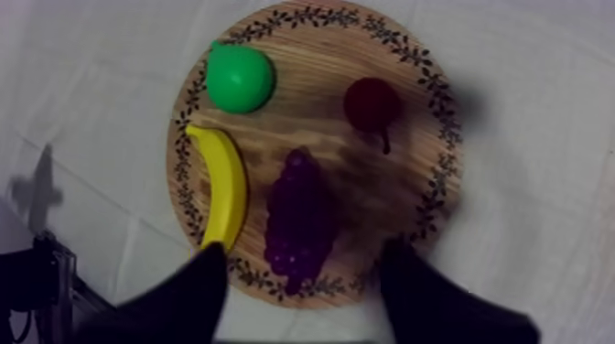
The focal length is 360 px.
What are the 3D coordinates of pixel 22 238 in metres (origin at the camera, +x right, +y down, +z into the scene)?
(-0.554, 0.122, 0.490)

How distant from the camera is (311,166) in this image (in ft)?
0.992

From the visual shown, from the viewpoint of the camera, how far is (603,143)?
10.46 inches

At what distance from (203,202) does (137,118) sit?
0.487ft

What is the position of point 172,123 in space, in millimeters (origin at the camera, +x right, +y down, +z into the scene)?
(-164, -56, 376)

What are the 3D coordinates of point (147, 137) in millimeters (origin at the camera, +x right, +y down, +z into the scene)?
(-207, -44, 397)

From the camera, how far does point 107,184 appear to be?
41.7 centimetres

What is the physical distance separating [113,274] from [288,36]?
38.3 centimetres

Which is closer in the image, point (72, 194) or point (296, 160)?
point (296, 160)

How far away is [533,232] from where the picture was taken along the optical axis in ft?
0.940

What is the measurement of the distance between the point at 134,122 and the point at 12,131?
0.378 meters

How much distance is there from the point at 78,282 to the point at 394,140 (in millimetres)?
505

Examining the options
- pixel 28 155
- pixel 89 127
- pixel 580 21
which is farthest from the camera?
pixel 28 155

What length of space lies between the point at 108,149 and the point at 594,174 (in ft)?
1.863

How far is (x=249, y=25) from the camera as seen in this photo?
1.148ft

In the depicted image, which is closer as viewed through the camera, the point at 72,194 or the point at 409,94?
the point at 409,94

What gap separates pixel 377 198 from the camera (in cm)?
32.0

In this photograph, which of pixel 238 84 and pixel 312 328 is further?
pixel 312 328

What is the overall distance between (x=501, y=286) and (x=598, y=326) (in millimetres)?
136

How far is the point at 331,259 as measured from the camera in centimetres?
32.9

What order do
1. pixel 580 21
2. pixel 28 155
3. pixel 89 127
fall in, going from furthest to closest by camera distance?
pixel 28 155
pixel 89 127
pixel 580 21

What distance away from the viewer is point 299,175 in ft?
0.974

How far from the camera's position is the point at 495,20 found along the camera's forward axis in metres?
0.293
